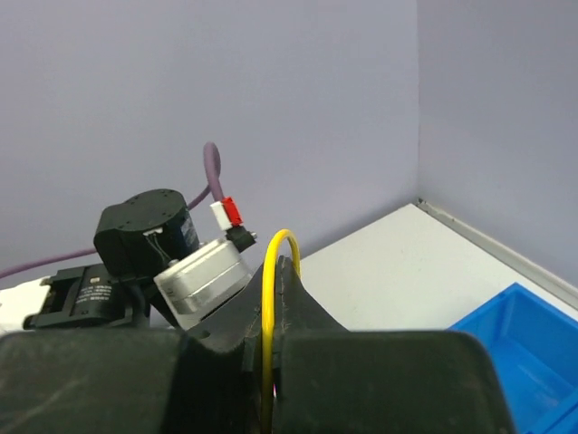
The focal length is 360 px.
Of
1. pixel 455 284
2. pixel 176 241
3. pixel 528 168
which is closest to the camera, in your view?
pixel 176 241

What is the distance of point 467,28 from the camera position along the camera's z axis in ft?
1.970

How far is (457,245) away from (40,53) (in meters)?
0.792

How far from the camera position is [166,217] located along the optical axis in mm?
258

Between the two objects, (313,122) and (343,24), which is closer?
(343,24)

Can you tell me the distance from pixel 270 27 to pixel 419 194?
56.3cm

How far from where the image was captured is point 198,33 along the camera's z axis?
0.530 m

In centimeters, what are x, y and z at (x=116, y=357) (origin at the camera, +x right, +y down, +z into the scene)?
(-1.6, 1.3, 3.2)

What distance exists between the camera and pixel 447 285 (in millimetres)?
685

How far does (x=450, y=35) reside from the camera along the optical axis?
2.089 feet

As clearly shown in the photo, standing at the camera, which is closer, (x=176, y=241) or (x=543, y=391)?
(x=176, y=241)

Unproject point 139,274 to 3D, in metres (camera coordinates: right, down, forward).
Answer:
(-0.116, 0.044, 0.276)

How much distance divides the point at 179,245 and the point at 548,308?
1.655ft

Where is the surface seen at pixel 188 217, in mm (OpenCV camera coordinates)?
(-78, 0, 280)

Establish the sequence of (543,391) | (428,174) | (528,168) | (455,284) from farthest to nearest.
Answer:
(428,174) → (455,284) → (528,168) → (543,391)

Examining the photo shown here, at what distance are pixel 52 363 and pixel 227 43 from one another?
0.600 meters

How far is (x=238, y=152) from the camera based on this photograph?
652 millimetres

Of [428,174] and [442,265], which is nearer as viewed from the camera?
[442,265]

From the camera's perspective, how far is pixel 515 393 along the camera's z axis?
0.509m

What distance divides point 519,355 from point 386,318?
212 mm

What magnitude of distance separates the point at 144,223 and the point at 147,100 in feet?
1.177

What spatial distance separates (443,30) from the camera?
64.5 centimetres

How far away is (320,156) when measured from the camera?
73.4cm
